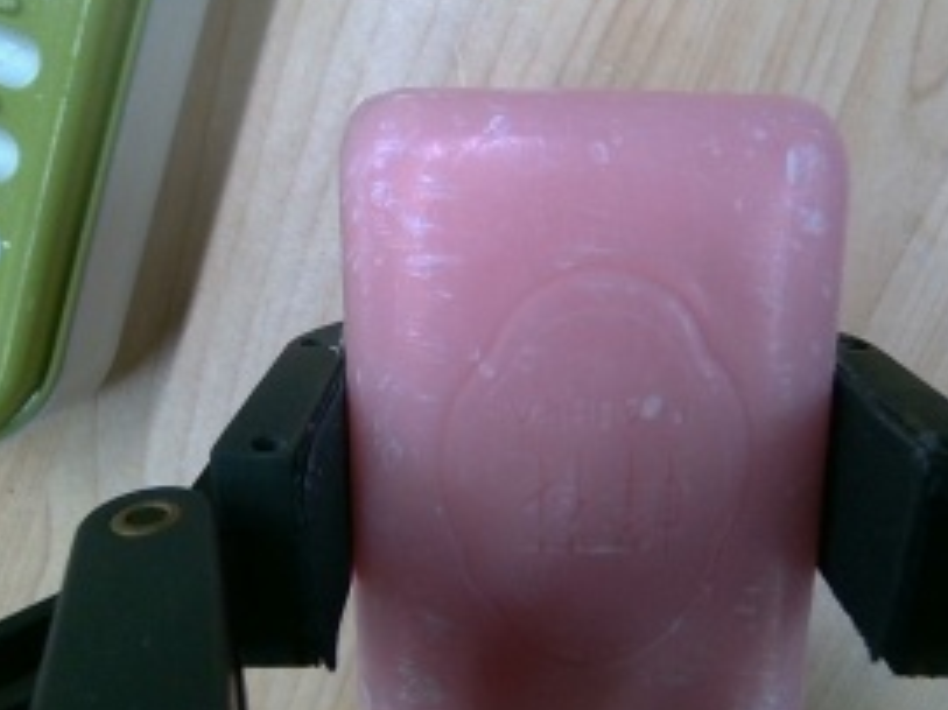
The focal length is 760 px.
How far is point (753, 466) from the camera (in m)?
0.070
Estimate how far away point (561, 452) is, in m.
0.069
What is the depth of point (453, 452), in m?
0.070
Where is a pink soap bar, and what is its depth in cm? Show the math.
Location: (592, 236)
Edge pixels: (351, 430), (823, 430)
Apparent size = 823 - 351 = 472 px
Real size ~ 4.5 cm
Depth = focal length * real size / apparent size = 760 * 4.5 / 472 = 7.2 cm
